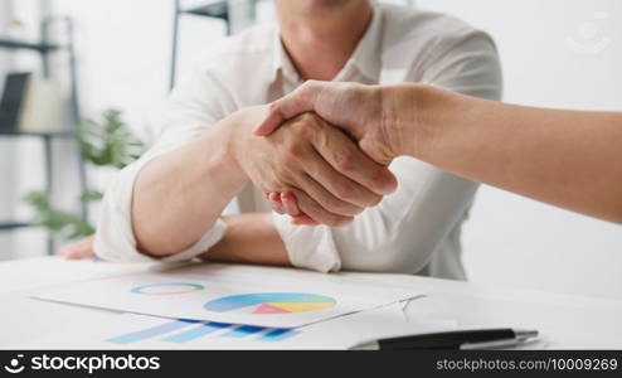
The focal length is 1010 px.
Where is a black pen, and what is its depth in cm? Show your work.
Pixel: (453, 340)
Edges: (351, 348), (537, 335)
Apparent span = √((537 − 351)² + (348 − 335)²) = 186 px
Real span ≈ 13.0 cm
Distance = focal length × real span ÷ apparent span = 1010 × 13.0 ÷ 186 = 70.6 cm
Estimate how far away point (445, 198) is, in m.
1.024
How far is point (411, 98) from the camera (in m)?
0.860
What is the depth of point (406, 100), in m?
0.862
